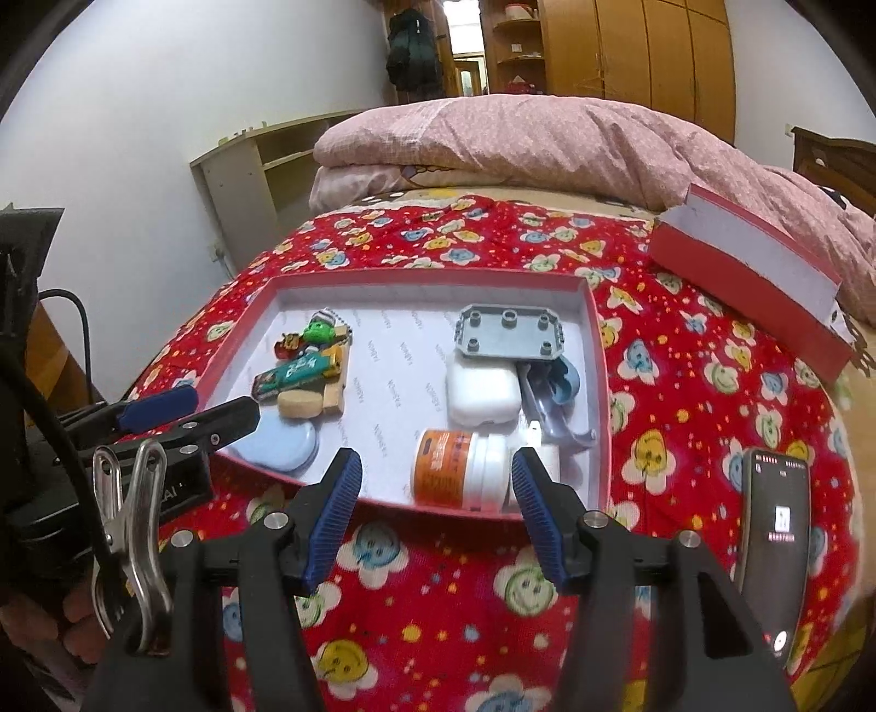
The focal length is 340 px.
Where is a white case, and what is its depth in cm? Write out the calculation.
Pixel: (482, 395)
Endpoints: (446, 391), (520, 391)
Size in the image = 520 - 446 = 74 px
Actual size ≈ 4.3 cm
Distance = focal length · actual size / size in the image = 340 · 4.3 / 74 = 19.8 cm
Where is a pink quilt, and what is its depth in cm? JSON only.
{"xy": [548, 143], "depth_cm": 54.2}
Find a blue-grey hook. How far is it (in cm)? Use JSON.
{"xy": [564, 384], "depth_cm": 19.3}
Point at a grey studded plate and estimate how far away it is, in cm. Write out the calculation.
Pixel: (512, 332)
Endpoints: (455, 329), (563, 336)
Size in the image = √((563 - 455)² + (336 - 329)²) = 108 px
Actual size ≈ 7.0 cm
Distance = focal length · actual size / size in the image = 340 · 7.0 / 108 = 22.0 cm
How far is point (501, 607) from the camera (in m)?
0.137
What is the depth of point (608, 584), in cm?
5.3
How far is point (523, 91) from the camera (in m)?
2.107
